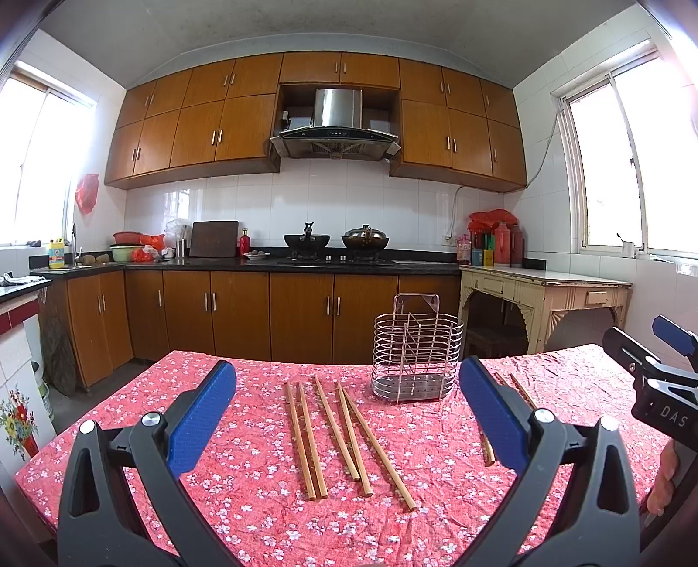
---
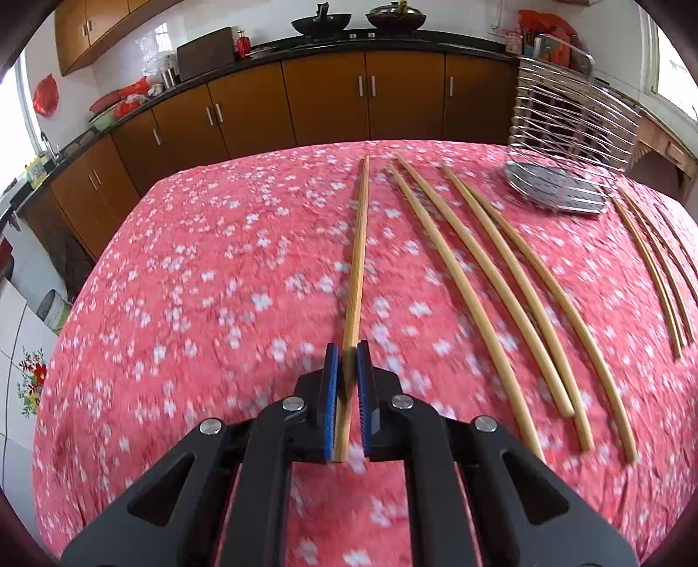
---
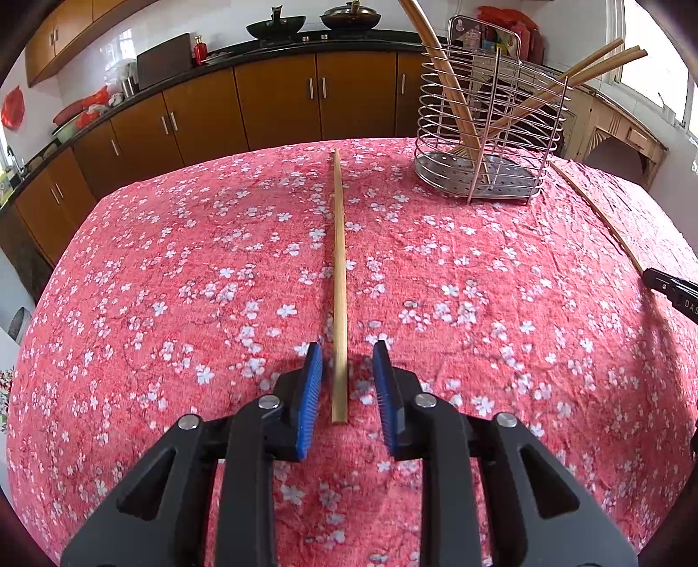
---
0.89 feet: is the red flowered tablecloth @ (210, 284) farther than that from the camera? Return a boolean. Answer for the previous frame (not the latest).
False

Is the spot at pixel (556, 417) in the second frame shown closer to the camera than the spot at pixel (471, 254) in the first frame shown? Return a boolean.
True

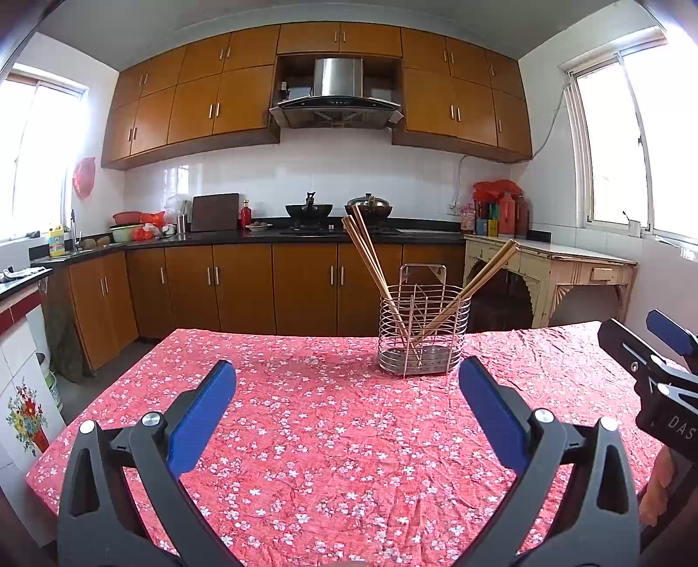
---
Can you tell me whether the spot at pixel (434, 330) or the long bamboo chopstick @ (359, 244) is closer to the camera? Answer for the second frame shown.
spot at pixel (434, 330)

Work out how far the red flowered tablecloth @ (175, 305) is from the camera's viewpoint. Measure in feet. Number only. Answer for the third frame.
0.5

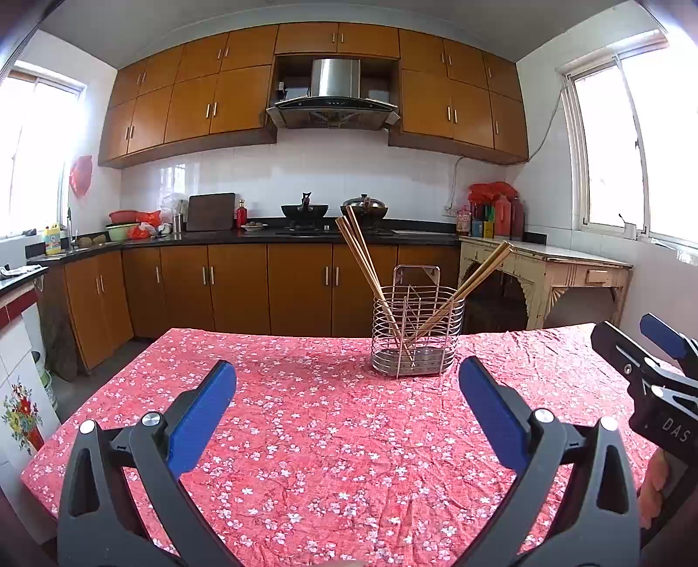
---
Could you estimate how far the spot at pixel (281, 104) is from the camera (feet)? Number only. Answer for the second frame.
3.4

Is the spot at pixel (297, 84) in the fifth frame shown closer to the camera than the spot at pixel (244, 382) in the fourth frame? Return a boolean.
False

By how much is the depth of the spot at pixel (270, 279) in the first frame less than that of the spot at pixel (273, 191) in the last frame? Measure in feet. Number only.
1.4

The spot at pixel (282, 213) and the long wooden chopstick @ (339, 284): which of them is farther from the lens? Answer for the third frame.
spot at pixel (282, 213)

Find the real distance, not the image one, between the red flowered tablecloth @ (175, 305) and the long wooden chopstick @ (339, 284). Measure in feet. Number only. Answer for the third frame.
0.4

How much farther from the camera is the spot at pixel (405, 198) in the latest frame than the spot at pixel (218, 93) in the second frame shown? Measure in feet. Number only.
3.5

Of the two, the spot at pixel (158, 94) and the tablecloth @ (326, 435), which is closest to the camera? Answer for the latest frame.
tablecloth @ (326, 435)

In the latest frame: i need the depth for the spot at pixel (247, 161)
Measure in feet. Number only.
6.0

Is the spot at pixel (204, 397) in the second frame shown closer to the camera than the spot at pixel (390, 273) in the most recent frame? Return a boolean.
True

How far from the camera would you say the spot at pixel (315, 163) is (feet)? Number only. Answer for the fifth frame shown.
6.2

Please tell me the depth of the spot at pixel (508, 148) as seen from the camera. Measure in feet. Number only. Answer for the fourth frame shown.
5.2

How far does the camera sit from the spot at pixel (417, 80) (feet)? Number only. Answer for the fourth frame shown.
4.7

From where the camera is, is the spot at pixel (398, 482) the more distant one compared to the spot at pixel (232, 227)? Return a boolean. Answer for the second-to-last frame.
False

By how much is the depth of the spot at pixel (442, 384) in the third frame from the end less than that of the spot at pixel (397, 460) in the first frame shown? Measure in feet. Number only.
0.5

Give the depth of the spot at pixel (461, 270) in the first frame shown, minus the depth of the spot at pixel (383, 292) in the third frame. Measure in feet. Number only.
4.5

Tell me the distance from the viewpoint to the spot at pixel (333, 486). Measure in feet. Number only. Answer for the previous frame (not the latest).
0.7

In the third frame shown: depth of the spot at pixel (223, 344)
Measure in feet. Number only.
0.4

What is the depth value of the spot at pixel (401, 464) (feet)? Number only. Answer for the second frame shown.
0.3

